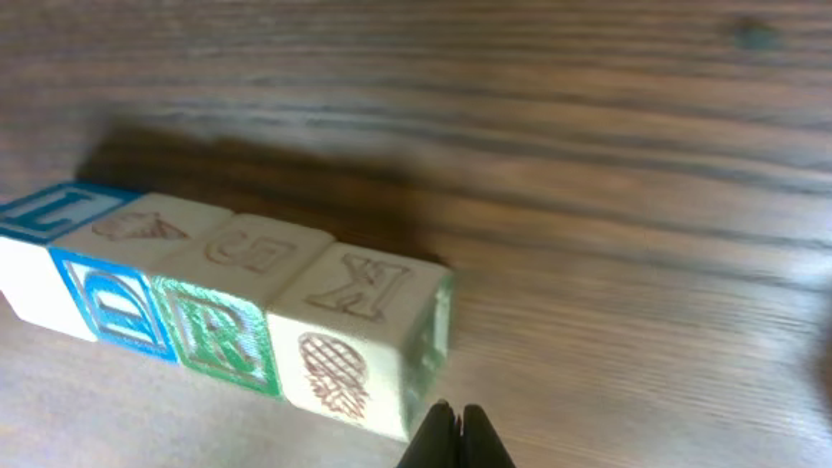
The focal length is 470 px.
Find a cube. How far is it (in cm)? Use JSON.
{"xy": [359, 317], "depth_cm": 9.3}
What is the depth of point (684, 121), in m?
0.08
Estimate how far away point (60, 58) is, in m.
0.12
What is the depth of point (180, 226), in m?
0.12
